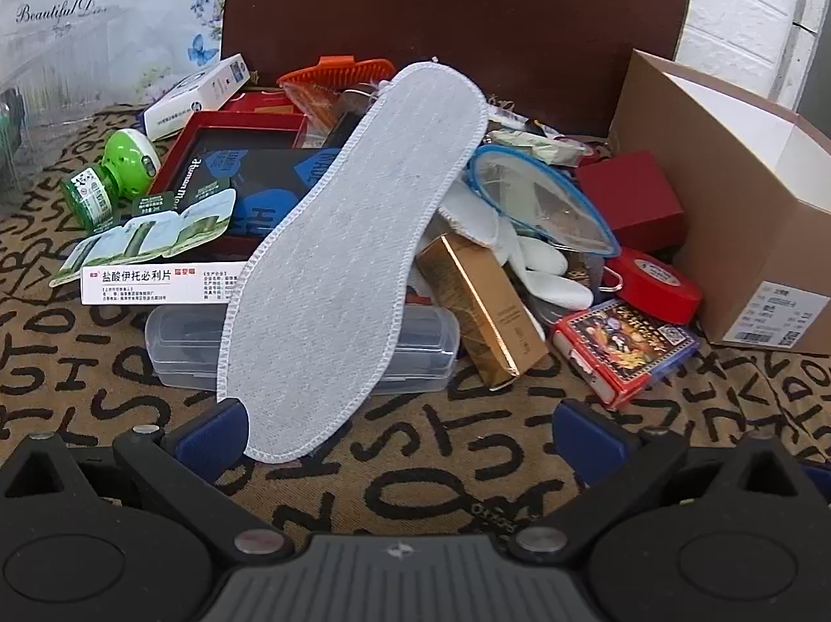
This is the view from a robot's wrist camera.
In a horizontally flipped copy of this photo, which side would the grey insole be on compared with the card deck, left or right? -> right
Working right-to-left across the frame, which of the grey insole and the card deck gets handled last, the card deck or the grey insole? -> the grey insole
